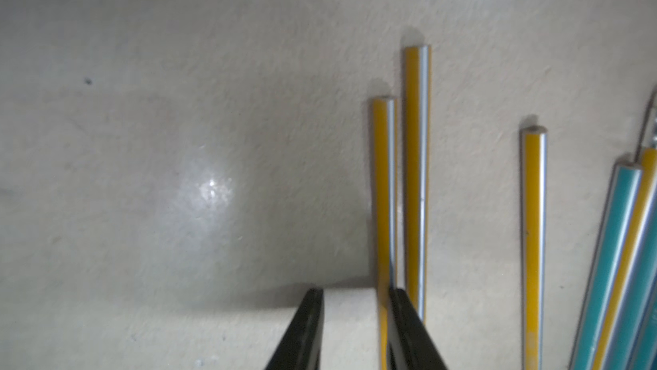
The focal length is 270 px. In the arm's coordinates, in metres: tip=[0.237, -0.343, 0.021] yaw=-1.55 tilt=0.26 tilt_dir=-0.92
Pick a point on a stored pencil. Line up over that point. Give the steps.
Stored pencil: at (626, 176)
Going straight down, the gripper lands at: (357, 294)
Offset right in the image ≈ 0.104 m
Offset up in the image ≈ 0.037 m
Image right, in the arm's axes = (cos(yaw), sin(yaw)) = (cos(-1.55), sin(-1.55)) = (0.021, -1.000)
Image up, in the arm's axes = (-sin(yaw), cos(yaw)) = (1.000, 0.021)
Move = offset right · image right + offset up · image up = 0.104 · (0.021, -1.000) + 0.037 · (1.000, 0.021) = (0.039, -0.103) m
New position = tip + move = (0.237, -0.343) + (0.039, -0.103) = (0.276, -0.446) m
Length of the move = √(0.039² + (-0.103)²) = 0.110 m
Lined up before moving (within 0.02 m)? 0.110 ≥ 0.02, so no
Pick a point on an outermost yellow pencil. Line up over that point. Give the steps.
Outermost yellow pencil: at (534, 135)
Going straight down, the gripper lands at: (357, 294)
Offset right in the image ≈ 0.059 m
Offset up in the image ≈ 0.054 m
Image right, in the arm's axes = (cos(yaw), sin(yaw)) = (cos(-1.55), sin(-1.55)) = (0.021, -1.000)
Image up, in the arm's axes = (-sin(yaw), cos(yaw)) = (1.000, 0.021)
Move = offset right · image right + offset up · image up = 0.059 · (0.021, -1.000) + 0.054 · (1.000, 0.021) = (0.055, -0.058) m
New position = tip + move = (0.237, -0.343) + (0.055, -0.058) = (0.292, -0.401) m
Length of the move = √(0.055² + (-0.058)²) = 0.080 m
Lined up before moving (within 0.02 m)? 0.080 ≥ 0.02, so no
